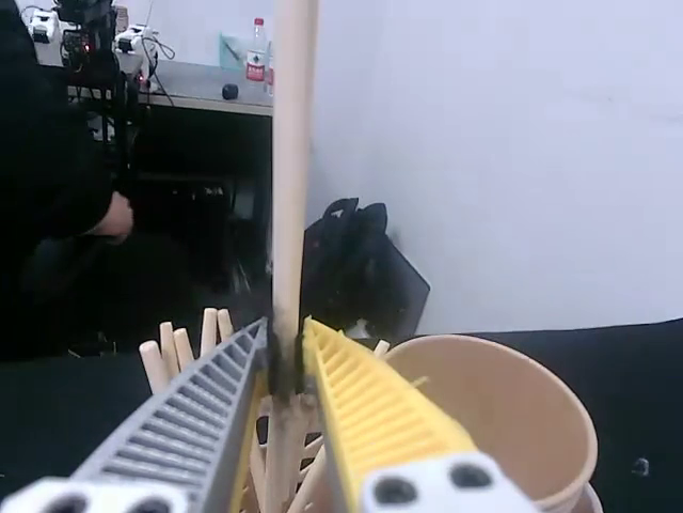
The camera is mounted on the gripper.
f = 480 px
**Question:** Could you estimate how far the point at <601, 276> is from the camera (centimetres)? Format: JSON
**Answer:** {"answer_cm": 68.7}

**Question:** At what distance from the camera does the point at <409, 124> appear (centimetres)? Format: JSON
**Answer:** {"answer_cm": 113.4}

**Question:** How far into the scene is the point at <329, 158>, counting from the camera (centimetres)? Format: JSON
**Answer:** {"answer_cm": 156.8}

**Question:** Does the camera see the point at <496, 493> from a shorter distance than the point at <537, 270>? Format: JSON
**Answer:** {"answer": true}

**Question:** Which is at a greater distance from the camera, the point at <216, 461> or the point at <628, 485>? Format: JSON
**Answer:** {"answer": "point at <628, 485>"}

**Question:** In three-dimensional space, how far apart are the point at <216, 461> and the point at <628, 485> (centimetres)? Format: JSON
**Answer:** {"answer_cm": 41.2}

